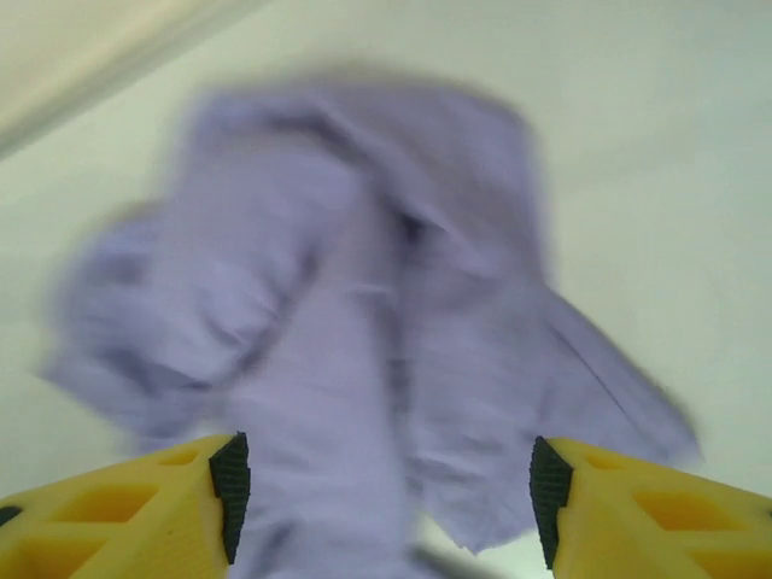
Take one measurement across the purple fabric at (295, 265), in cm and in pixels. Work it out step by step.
Real span ≈ 31.4 cm
Edge pixels: (207, 103), (432, 515)
Span in pixels = sqrt((432 - 207)^2 + (515 - 103)^2) = 469 px
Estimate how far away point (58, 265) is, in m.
0.408
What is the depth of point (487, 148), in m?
0.261
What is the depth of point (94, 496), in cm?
6.9
